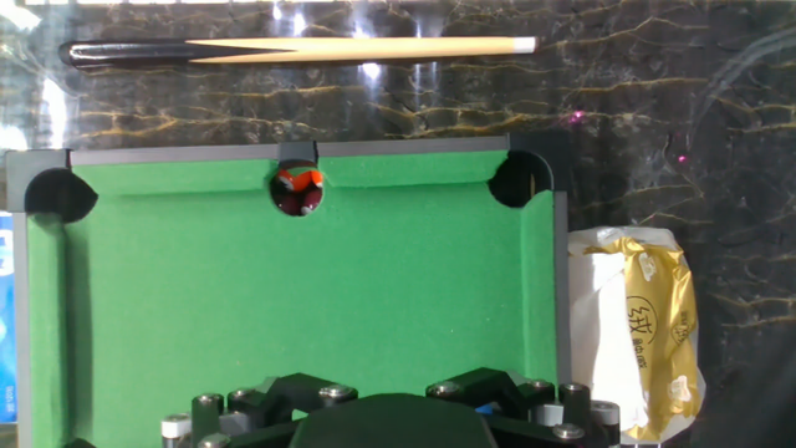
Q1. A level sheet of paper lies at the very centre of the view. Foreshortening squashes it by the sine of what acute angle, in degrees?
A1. 90

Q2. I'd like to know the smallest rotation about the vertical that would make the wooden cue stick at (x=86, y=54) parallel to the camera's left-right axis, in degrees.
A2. 2

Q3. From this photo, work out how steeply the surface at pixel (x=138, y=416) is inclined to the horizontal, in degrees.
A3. 1

